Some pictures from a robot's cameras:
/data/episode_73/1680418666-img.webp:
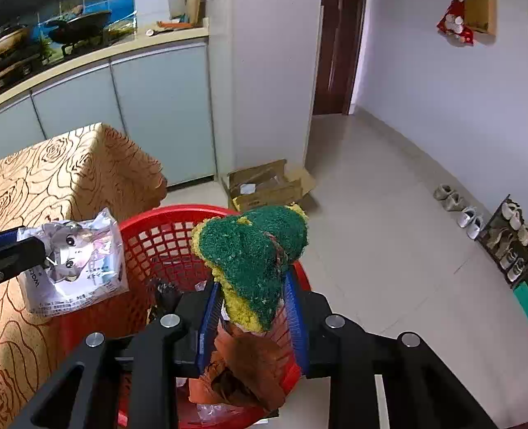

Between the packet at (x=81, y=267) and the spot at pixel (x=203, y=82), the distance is 0.977 m.
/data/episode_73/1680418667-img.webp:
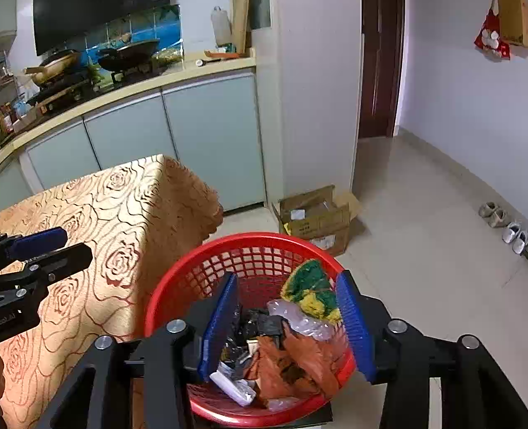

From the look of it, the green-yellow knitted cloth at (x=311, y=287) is 0.242 m from the camera.
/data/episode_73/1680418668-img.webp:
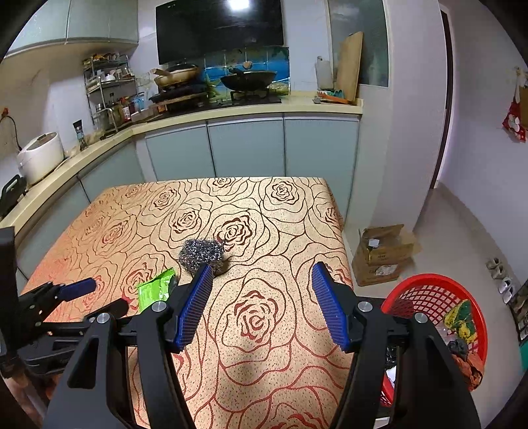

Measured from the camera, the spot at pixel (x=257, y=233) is 0.309 m away.
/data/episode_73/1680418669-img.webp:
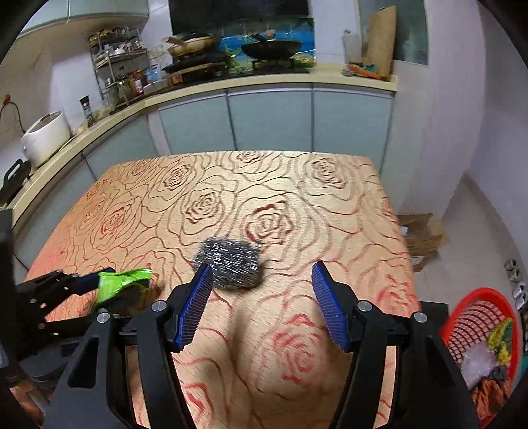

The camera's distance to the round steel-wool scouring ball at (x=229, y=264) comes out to 0.161 m.
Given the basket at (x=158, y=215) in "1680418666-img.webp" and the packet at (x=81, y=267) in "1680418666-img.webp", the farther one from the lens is the basket.
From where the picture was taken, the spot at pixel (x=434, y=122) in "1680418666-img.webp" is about 1.361 m away.
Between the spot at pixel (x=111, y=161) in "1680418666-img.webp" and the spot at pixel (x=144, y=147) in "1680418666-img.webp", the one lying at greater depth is the spot at pixel (x=144, y=147) in "1680418666-img.webp".
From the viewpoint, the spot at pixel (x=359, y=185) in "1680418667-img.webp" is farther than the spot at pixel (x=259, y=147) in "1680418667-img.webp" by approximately 0.317 m.
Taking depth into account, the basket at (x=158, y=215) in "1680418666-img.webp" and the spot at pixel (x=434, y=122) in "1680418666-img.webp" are 1.817 m apart.
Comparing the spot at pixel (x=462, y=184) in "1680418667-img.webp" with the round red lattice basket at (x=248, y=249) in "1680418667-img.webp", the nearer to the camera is the round red lattice basket at (x=248, y=249) in "1680418667-img.webp".
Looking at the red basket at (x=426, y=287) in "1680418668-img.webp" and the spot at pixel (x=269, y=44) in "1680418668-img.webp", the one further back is the spot at pixel (x=269, y=44) in "1680418668-img.webp".
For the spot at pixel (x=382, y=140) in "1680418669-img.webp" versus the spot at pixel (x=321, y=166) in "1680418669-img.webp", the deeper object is the spot at pixel (x=382, y=140) in "1680418669-img.webp".
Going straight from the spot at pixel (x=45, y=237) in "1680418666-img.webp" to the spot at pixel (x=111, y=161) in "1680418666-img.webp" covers 0.328 m.
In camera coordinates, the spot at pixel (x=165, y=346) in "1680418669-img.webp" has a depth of 0.056 m.
